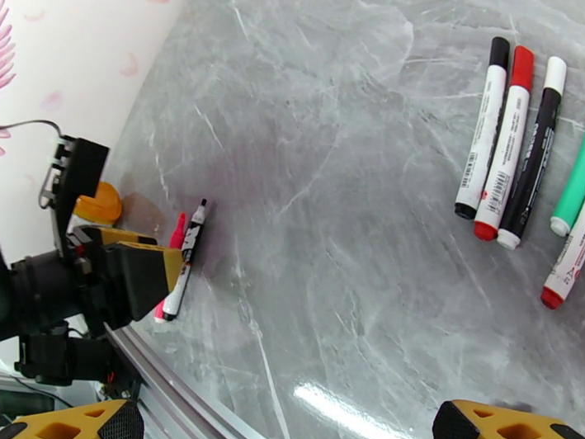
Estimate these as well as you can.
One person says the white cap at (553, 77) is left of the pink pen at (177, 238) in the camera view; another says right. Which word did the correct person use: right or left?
right
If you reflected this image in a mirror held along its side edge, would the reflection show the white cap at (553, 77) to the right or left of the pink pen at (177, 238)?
left
